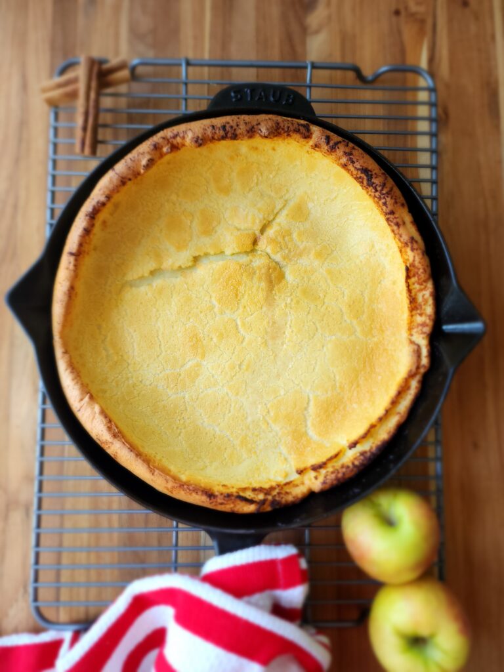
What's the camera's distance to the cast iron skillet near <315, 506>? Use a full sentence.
The cast iron skillet near <315, 506> is at a depth of 57.9 cm.
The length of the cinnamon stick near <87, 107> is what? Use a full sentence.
Along its longest axis, the cinnamon stick near <87, 107> measures 7.6 cm.
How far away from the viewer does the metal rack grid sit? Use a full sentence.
The photo places the metal rack grid at a depth of 65.3 cm.
